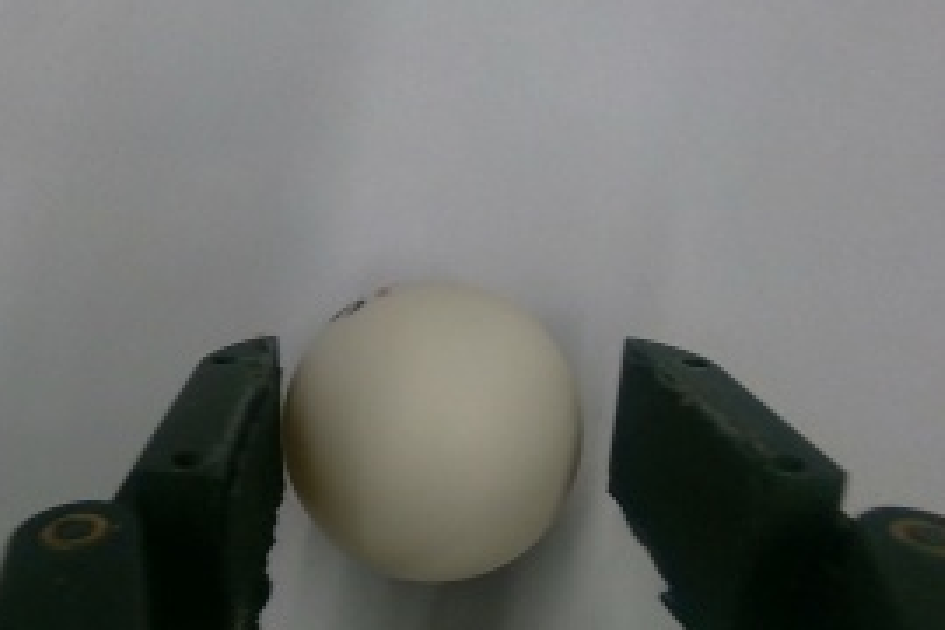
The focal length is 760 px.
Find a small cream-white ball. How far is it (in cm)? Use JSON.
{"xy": [432, 432], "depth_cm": 7.6}
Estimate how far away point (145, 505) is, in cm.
7.0
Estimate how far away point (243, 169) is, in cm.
13.3
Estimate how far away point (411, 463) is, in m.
0.08
